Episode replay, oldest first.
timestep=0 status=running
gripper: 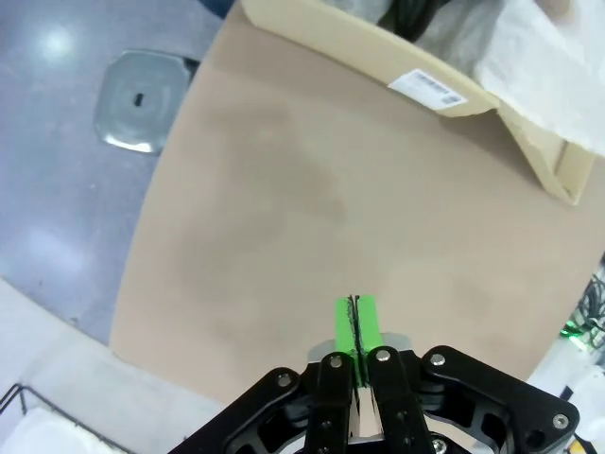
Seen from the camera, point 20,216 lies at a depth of 1.19 meters.
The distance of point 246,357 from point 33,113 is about 1.49 meters.
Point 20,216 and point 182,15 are 1.16 meters apart.
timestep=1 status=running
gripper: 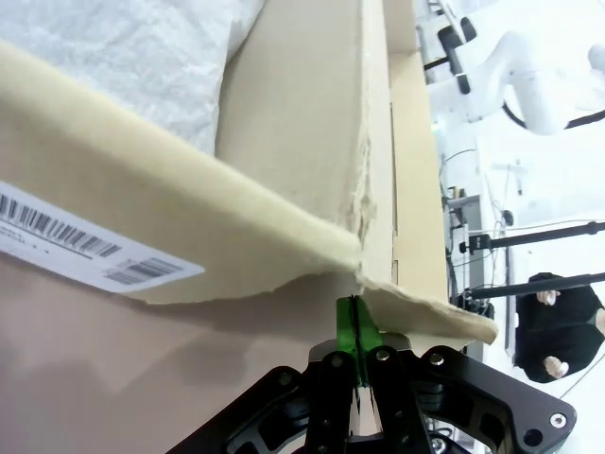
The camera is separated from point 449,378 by 0.09 meters.
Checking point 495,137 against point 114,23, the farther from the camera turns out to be point 495,137.
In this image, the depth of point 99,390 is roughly 0.12 meters.
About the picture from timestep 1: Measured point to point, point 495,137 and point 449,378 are 1.40 meters apart.
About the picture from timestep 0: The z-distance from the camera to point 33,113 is 1.06 meters.
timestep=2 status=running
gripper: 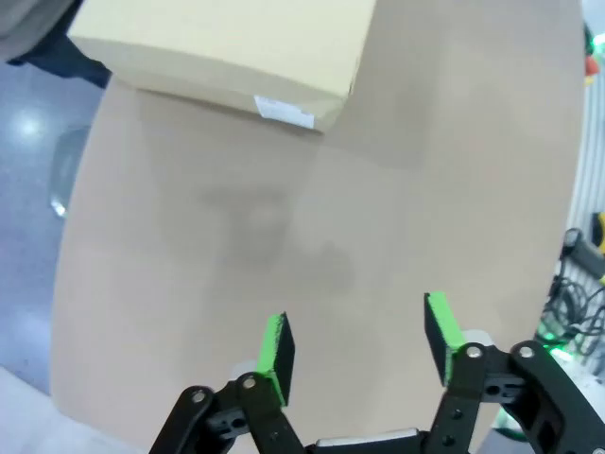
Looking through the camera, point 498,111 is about 0.34 meters away.
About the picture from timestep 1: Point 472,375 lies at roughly 0.09 meters from the camera.
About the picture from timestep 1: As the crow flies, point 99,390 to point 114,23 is 0.14 meters.
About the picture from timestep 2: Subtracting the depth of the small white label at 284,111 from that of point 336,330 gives 0.08 meters.
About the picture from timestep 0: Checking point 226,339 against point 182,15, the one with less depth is point 226,339.
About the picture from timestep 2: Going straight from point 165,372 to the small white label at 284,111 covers 0.30 meters.
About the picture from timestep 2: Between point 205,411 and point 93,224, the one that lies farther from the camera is point 93,224.
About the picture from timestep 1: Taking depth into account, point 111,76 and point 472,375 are 0.13 meters apart.
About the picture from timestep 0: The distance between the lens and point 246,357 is 0.39 meters.
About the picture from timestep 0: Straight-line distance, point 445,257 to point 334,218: 0.14 meters.
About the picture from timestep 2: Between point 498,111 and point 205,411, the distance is 0.42 meters.
